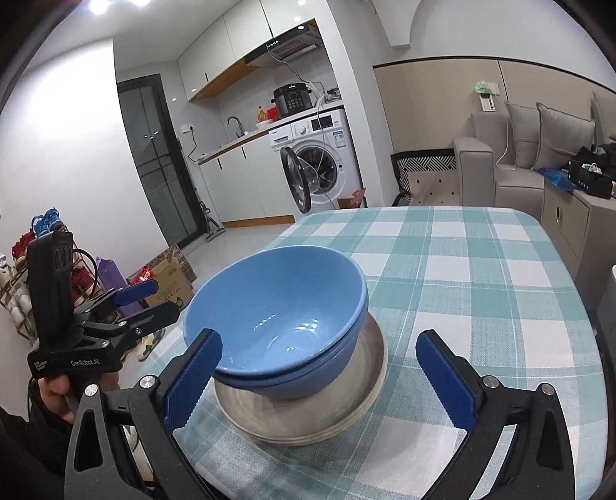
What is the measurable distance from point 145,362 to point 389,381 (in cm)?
40.4

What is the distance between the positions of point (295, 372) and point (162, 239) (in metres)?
1.770

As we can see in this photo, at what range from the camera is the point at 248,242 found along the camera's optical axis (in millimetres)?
2004

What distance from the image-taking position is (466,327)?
24.0 cm

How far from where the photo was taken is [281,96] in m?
1.377

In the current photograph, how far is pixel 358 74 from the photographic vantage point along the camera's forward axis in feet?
3.629

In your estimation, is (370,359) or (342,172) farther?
(342,172)

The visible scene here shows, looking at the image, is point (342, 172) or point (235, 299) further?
point (342, 172)

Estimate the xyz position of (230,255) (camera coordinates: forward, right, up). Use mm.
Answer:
(1878, -745, 93)

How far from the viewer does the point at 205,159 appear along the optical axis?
2.127m

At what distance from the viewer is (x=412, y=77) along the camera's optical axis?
1250mm

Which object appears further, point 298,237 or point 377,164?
point 377,164

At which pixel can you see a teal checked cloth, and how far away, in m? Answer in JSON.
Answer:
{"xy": [462, 277], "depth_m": 0.316}

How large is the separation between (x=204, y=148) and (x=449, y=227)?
270.8 centimetres

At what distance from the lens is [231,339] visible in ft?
0.723

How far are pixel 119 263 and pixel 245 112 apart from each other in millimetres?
2015

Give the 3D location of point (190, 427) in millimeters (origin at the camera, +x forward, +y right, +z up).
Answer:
(205, -157, -195)

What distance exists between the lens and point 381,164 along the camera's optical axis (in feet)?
4.714
